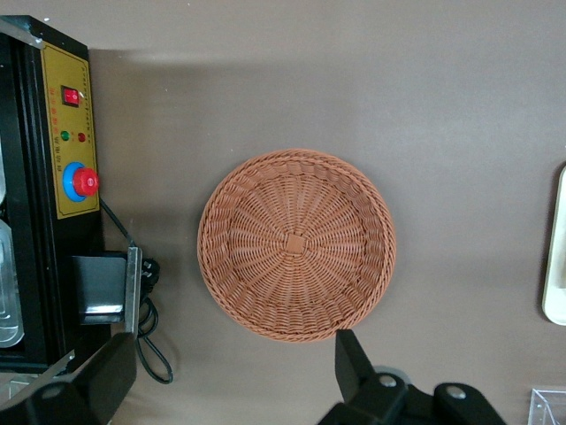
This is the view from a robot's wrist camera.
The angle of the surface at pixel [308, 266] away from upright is 87 deg.
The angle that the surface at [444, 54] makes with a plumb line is 90 deg.
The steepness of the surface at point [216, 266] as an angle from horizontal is 58 deg.
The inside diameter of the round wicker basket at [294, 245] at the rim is 10.8 inches.
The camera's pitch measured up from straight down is 9 deg.
